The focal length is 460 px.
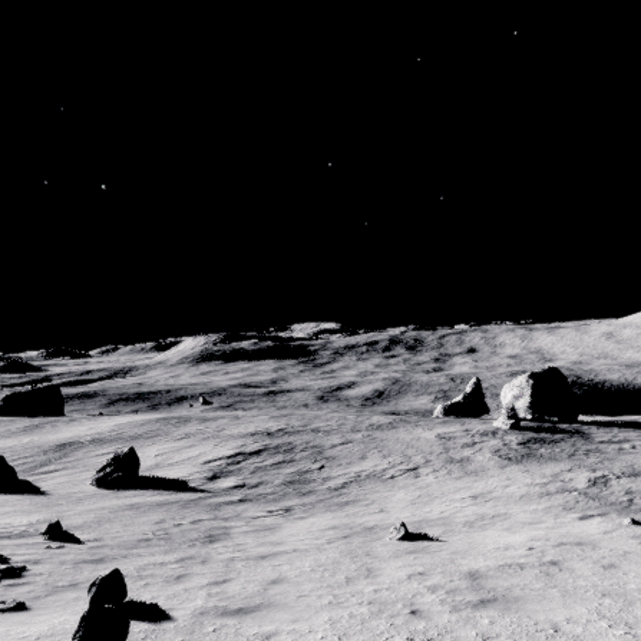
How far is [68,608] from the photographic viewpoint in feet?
23.3

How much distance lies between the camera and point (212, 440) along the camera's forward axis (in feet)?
132

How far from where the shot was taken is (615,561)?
9994 mm

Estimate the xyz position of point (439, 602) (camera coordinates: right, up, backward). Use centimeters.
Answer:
(201, -489, -753)

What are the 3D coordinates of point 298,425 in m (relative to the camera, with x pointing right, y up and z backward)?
(-2.46, -11.69, -48.34)

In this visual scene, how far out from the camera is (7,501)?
22.1 m

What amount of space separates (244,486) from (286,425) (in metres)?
24.5

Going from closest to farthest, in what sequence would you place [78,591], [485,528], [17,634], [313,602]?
[17,634]
[313,602]
[78,591]
[485,528]

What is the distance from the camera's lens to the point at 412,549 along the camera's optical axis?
11.6 metres

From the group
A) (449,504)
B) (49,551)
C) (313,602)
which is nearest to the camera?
(313,602)

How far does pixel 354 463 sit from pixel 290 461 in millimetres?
4651

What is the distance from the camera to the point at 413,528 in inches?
583

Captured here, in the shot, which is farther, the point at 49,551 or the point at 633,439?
the point at 633,439

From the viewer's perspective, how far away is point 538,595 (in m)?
7.91

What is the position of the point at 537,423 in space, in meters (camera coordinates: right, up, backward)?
(22.11, -11.13, -47.83)

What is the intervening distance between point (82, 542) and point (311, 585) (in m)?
8.60

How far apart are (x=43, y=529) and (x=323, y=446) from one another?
23626 mm

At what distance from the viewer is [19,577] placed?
9.04 m

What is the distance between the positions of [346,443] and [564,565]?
26.8 metres

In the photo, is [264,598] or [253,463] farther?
[253,463]

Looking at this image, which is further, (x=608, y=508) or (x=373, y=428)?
(x=373, y=428)

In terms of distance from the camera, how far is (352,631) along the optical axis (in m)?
6.27

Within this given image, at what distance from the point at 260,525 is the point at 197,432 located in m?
32.1
